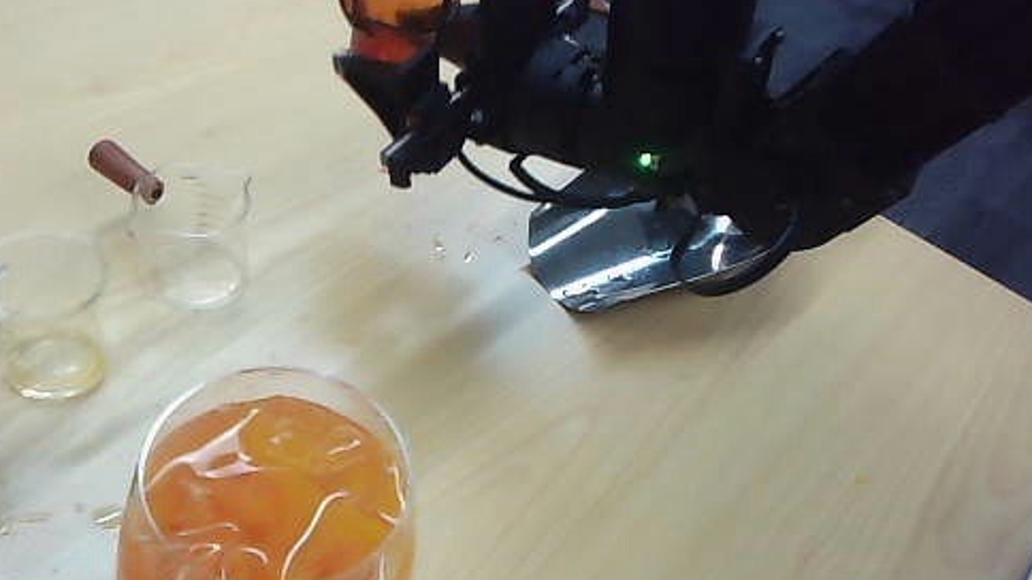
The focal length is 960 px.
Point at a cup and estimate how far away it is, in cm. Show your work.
Location: (37, 284)
Edge pixels: (34, 231), (34, 397)
Apparent size = 397 - 231 = 166 px
Real size: about 8.2 cm
Distance from the camera = focal length * real size / apparent size = 960 * 8.2 / 166 = 47.4 cm
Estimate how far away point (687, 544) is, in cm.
47.4
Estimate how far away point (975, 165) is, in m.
2.241
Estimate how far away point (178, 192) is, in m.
0.592
